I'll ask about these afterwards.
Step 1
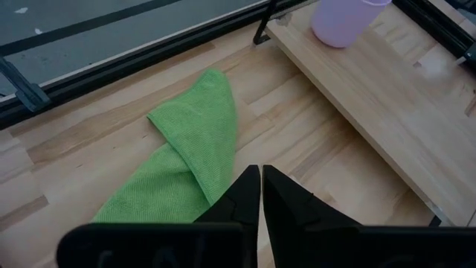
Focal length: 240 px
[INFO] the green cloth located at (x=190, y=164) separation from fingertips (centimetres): 17.9
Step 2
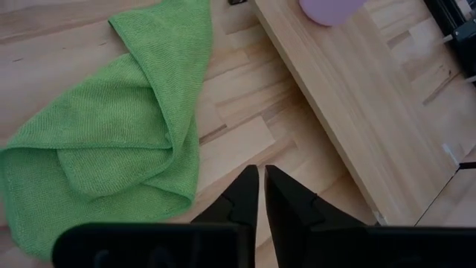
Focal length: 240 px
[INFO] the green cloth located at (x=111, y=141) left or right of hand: left
